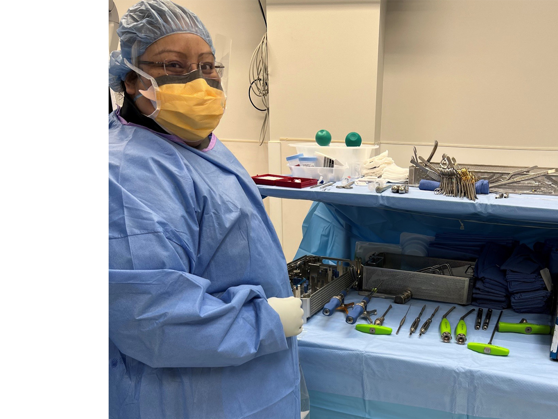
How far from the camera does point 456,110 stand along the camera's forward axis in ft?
14.4

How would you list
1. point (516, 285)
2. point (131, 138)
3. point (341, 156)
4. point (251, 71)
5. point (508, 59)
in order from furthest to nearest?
1. point (251, 71)
2. point (508, 59)
3. point (341, 156)
4. point (516, 285)
5. point (131, 138)

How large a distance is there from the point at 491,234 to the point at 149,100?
1.54 metres

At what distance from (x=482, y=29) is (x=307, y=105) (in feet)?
5.15

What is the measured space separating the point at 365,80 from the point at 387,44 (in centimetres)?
58

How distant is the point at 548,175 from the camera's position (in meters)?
1.76

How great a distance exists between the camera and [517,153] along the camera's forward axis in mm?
4242

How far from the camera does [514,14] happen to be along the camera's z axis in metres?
4.05

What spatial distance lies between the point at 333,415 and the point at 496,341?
0.60 m

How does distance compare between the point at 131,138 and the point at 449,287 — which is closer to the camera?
the point at 131,138

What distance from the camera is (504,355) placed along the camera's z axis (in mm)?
1588

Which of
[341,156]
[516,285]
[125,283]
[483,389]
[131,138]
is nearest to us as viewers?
[125,283]

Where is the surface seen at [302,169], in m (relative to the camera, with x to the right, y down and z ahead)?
(0.10, -0.17, 2.21)

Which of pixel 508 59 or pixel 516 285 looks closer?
pixel 516 285

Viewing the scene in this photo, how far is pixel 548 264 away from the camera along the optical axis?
2.00m

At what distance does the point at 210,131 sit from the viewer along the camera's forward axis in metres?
1.35

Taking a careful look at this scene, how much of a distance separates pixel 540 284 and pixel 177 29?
153 cm

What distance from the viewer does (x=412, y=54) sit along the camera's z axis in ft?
14.6

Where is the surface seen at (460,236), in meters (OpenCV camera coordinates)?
(0.77, 0.11, 2.18)

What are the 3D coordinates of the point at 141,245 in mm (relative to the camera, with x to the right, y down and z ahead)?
(-270, 72, 1068)

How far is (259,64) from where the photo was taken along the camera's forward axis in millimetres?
4960

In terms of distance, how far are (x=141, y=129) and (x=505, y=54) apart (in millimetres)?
3750

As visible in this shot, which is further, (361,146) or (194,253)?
(361,146)
